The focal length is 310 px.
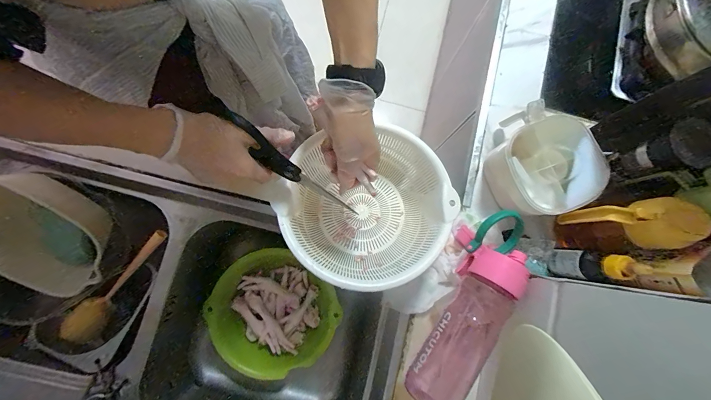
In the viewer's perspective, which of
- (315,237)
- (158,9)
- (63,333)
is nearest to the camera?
(158,9)

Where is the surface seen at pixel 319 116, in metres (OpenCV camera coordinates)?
(-0.044, -0.103, 0.382)

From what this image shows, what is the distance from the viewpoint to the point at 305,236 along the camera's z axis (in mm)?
479

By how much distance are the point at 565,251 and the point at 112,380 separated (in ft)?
2.392

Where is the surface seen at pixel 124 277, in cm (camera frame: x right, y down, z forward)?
(-40.3, 13.5, 54.5)

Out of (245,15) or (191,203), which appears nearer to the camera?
(245,15)

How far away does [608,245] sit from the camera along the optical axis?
0.476 meters

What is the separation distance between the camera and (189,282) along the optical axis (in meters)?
0.557

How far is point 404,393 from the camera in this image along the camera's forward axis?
47.8 centimetres

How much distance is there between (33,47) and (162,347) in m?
0.455

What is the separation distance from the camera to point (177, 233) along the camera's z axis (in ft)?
1.754

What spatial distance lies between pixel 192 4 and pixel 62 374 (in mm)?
603

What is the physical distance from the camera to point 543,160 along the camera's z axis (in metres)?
0.466

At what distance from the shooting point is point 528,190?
455mm

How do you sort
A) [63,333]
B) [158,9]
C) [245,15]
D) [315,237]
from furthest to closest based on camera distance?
[63,333] → [315,237] → [245,15] → [158,9]

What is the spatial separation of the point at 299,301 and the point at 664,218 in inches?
23.72

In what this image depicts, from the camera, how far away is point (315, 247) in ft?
1.568

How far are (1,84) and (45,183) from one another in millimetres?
283

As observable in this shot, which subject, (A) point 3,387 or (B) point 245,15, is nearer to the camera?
(B) point 245,15

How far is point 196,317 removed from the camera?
0.595 meters

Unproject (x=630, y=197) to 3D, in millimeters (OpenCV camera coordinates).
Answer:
(411, -3, 465)

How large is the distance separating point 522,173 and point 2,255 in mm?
862

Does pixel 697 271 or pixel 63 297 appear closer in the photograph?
pixel 697 271
